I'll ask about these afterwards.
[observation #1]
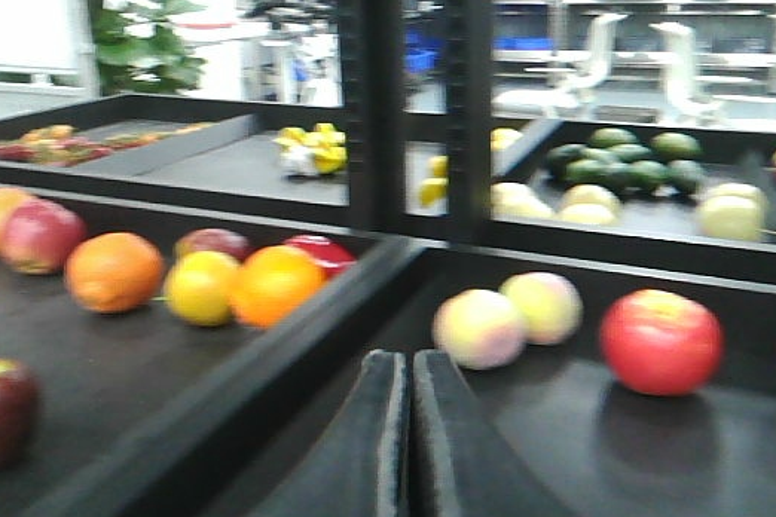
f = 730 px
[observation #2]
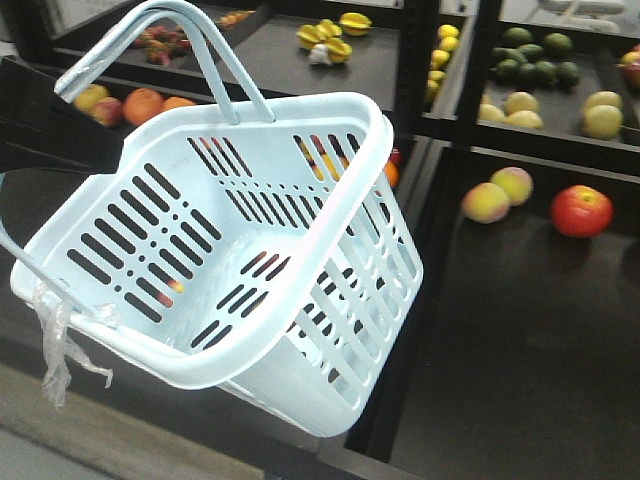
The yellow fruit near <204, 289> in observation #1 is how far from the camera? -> About 777 millimetres
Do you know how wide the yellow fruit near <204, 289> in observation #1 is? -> About 69 millimetres
